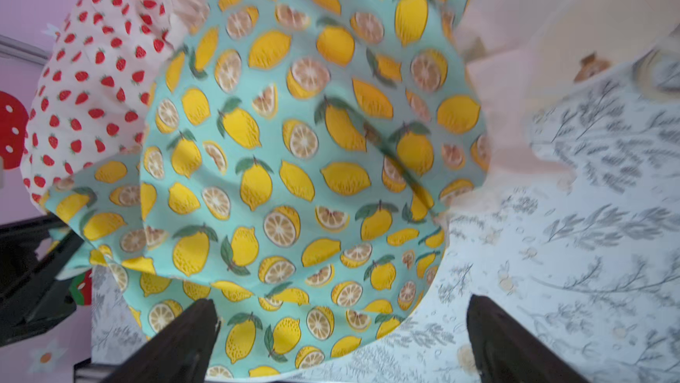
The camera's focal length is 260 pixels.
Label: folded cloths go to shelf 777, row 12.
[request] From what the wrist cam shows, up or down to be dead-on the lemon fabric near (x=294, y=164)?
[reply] up
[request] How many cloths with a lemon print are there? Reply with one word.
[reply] One
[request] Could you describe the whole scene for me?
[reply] A light teal cloth printed with yellow lemons and green leaves lies loosely across a white surface with a grey floral pattern. A white cloth with red strawberries is bunched up at the upper left, and a pale, plain cloth is at the upper right. Dark gripper parts show along the left and bottom edges.
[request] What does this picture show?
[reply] It shows a lemon-print cloth and other fabrics lying on a floral-patterned surface, with dark gripper parts in view.
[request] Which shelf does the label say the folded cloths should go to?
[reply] Shelf 777
